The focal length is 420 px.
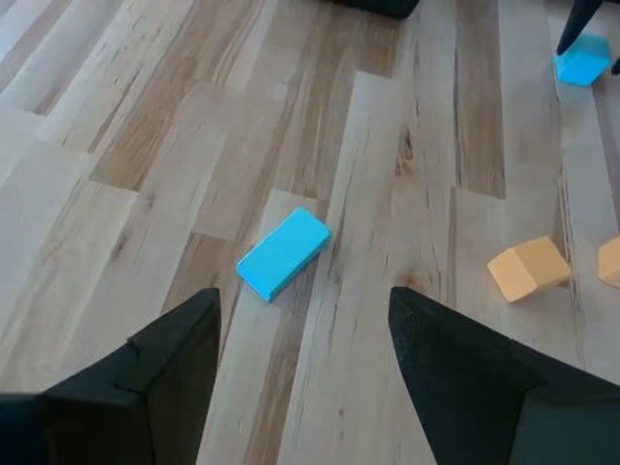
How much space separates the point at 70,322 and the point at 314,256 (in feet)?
0.511

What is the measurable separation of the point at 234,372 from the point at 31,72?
0.930 ft

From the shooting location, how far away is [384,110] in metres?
0.358

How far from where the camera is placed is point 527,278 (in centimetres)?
27.3

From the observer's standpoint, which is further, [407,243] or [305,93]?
[305,93]

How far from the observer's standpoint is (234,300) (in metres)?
0.258

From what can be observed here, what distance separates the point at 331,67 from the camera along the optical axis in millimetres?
371

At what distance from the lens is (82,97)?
0.310 m

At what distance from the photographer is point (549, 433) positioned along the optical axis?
57mm

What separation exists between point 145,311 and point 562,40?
0.425 metres

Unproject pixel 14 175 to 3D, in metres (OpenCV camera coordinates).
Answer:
(-0.203, -0.040, 0.270)

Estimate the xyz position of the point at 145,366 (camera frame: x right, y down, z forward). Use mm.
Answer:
(-26, 21, 63)

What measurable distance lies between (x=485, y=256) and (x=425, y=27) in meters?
0.246

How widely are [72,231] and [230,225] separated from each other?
103mm

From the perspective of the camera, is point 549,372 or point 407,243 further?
point 407,243

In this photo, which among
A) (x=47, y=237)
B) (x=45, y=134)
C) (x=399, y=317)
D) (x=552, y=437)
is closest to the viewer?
(x=552, y=437)

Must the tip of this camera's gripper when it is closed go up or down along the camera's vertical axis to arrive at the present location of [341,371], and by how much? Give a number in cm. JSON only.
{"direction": "down", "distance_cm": 6.2}

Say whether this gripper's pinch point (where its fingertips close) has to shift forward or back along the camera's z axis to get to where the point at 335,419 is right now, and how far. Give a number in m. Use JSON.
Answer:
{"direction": "forward", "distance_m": 0.127}

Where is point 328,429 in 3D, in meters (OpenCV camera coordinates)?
(0.010, 0.110, 0.234)

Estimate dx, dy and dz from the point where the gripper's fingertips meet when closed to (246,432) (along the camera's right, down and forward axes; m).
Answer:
(-0.035, 0.089, 0.116)

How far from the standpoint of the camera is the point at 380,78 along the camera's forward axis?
37.5 cm

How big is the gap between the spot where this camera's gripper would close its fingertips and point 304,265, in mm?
163

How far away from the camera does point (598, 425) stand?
0.050 m

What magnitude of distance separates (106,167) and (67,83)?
0.091 meters

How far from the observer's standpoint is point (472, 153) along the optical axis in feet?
1.153

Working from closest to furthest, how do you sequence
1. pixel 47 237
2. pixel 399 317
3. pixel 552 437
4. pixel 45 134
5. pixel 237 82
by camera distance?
pixel 552 437 < pixel 399 317 < pixel 47 237 < pixel 45 134 < pixel 237 82

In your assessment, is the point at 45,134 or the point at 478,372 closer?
the point at 478,372
